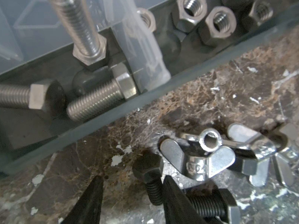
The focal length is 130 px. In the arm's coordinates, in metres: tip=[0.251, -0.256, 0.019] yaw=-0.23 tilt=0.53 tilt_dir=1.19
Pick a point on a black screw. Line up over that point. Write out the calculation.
Black screw: at (150, 180)
Where the gripper would land: (130, 177)
Error right in the picture: about 0.013 m
Error up in the picture: about 0.005 m, after correcting for the viewing angle (in raw pixels, the point is below the landing spot)
Picture right, in the arm's axes = (cos(yaw), sin(yaw)) = (cos(-0.23), sin(-0.23)) = (0.974, -0.228)
Picture up, in the arm's axes = (-sin(yaw), cos(yaw)) = (0.228, 0.974)
Move = error right * picture right + error up * picture up = 0.013 * (0.974, -0.228) + 0.005 * (0.228, 0.974) = (0.014, 0.002) m
New position = tip + move = (0.251, -0.256) + (0.014, 0.002) = (0.265, -0.254) m
Distance to move = sqrt(0.014^2 + 0.002^2) = 0.014 m
Lined up already (within 0.02 m)? 0.014 < 0.02, so yes
